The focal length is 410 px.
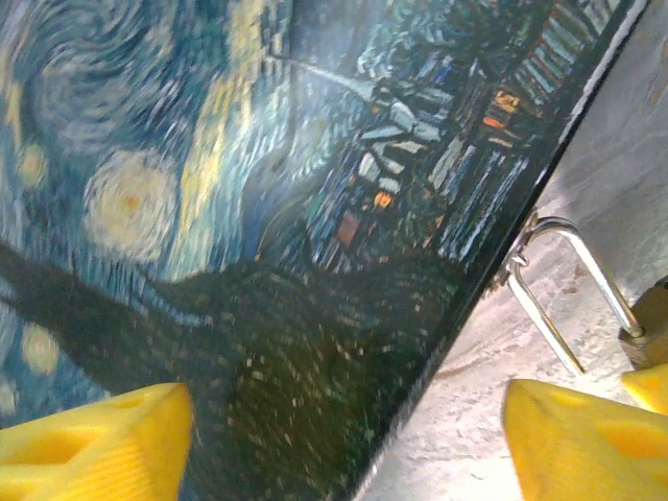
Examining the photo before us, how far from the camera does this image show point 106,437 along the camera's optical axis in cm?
6.7

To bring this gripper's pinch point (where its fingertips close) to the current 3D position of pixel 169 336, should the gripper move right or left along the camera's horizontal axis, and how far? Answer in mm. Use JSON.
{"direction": "left", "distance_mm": 48}

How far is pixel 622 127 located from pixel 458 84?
0.338 ft

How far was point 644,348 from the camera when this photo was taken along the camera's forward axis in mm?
127

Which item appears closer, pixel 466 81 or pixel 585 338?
pixel 466 81

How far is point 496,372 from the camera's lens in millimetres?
162

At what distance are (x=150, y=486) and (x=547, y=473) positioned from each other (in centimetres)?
7.5

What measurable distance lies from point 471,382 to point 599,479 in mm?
107

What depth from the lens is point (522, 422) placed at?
8.5 centimetres

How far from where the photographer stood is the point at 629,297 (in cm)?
14.9

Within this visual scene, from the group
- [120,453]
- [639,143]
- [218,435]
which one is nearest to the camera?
[120,453]

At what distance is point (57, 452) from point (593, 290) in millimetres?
168

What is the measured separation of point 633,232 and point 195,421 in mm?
160

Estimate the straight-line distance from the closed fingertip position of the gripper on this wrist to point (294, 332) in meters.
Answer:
0.021

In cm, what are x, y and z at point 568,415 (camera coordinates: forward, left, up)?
(7.1, -4.0, -2.9)

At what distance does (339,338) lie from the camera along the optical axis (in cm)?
9.6

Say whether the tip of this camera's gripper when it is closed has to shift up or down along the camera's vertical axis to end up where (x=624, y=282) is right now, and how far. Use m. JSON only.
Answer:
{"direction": "up", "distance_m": 0.024}

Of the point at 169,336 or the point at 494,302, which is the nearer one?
the point at 169,336

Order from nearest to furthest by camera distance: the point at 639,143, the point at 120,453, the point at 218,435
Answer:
the point at 120,453 → the point at 218,435 → the point at 639,143

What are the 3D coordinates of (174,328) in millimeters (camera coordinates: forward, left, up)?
(111, 45, -21)

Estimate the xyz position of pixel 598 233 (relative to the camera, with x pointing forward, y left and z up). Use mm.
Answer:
(152, -97, 7)

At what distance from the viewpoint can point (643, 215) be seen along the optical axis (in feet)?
0.485

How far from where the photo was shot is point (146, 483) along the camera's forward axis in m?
0.076

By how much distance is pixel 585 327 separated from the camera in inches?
6.03

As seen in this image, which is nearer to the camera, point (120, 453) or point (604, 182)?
point (120, 453)

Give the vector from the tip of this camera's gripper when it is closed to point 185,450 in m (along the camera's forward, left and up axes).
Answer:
(0.001, 0.037, -0.011)
